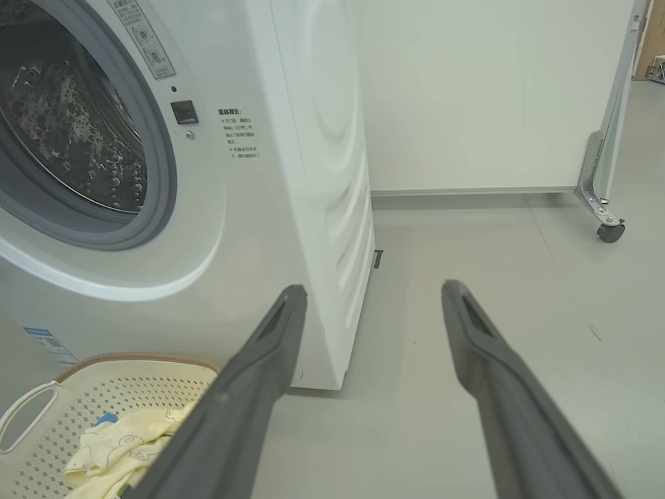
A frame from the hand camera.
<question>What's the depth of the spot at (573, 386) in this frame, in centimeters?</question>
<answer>That's 51.5 cm.</answer>
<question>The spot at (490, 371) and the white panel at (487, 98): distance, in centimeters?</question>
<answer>Just about 91.6 cm.</answer>
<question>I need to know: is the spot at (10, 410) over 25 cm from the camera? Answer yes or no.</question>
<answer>Yes</answer>
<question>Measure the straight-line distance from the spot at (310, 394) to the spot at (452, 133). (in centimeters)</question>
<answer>It comes to 71.7 cm.</answer>
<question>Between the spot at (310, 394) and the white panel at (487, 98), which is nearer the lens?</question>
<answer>The spot at (310, 394) is closer to the camera.</answer>
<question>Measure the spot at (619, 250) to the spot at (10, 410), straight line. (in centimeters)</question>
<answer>Straight line: 117.6 cm.</answer>
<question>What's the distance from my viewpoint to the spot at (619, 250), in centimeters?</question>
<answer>About 75.6 cm from the camera.</answer>
